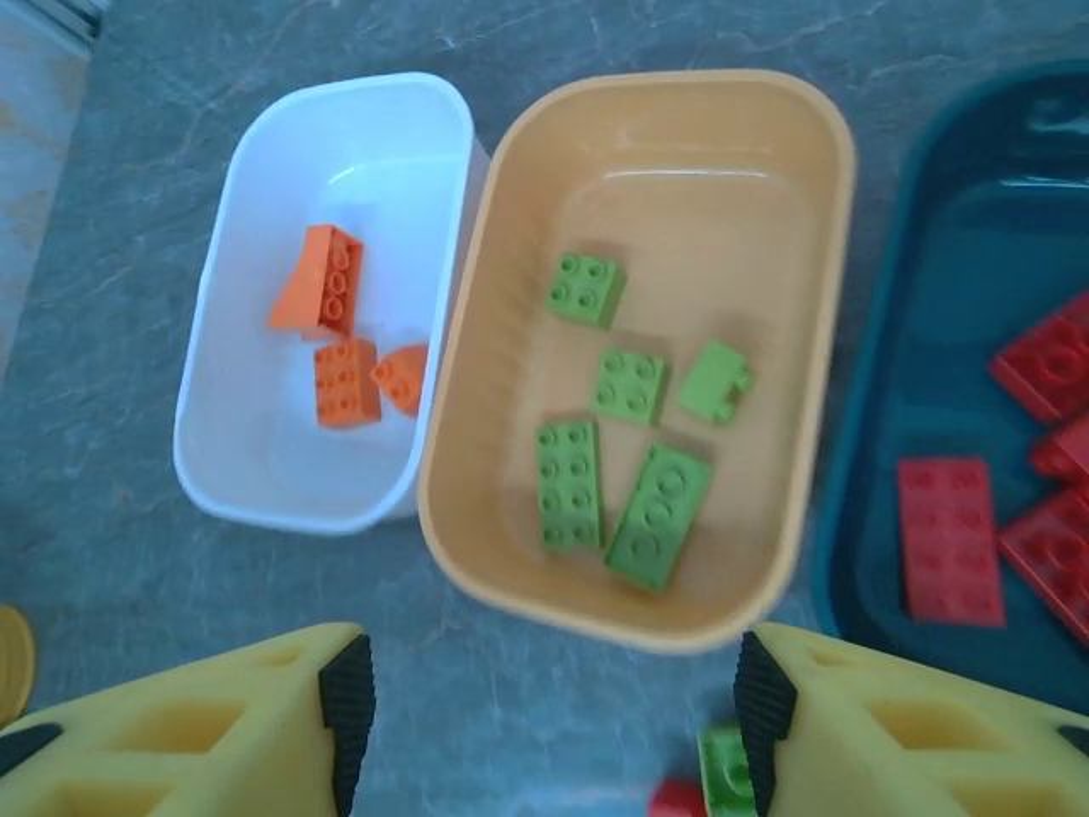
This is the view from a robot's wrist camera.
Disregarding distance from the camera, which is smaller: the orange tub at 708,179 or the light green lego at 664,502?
the light green lego
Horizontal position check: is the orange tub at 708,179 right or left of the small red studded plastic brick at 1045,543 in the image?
left
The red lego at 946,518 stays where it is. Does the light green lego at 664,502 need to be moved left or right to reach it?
right
